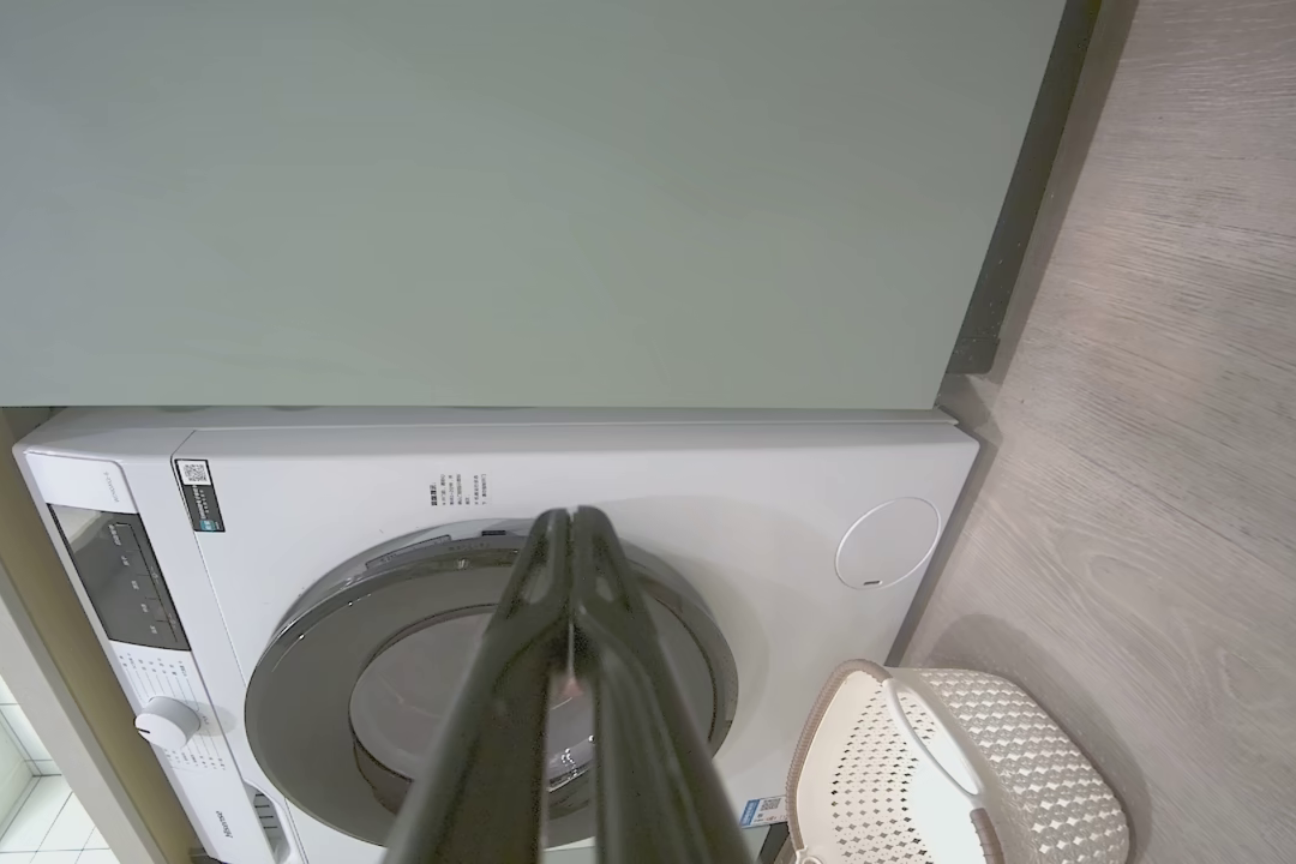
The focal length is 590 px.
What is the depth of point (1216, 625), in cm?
39.8
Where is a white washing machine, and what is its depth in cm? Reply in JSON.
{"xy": [288, 538], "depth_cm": 50.9}
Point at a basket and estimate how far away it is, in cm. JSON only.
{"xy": [997, 787], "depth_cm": 43.4}
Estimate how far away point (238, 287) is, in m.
0.419
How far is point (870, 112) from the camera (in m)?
0.425
